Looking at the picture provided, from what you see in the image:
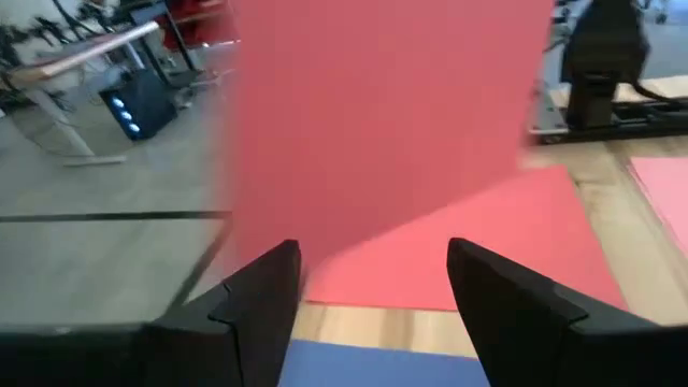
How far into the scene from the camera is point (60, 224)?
2252 mm

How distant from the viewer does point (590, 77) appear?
1.470 ft

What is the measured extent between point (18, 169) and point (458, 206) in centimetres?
424.3

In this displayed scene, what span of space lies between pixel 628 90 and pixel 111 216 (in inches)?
101.02

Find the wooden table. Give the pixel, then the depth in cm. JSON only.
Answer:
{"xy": [370, 320], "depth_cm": 35.3}

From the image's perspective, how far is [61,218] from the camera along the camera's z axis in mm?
2329

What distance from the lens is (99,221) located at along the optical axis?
2.177 metres

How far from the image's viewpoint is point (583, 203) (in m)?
0.409

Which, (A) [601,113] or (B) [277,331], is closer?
(B) [277,331]

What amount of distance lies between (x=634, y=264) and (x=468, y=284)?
1.147ft

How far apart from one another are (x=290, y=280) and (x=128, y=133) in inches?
144.75

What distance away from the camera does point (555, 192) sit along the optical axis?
0.431m

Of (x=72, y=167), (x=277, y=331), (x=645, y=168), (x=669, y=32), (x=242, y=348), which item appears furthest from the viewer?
(x=72, y=167)

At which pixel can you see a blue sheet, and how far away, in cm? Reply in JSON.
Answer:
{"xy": [375, 364], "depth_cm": 31.6}

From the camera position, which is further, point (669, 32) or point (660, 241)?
point (669, 32)

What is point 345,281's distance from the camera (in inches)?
15.71

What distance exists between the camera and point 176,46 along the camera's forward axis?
13.319 feet

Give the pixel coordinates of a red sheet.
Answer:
(375, 118)

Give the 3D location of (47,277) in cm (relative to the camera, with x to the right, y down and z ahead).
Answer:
(-158.4, 43.2, 182.7)

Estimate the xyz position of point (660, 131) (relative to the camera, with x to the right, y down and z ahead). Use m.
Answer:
(0.426, -0.088, 0.467)
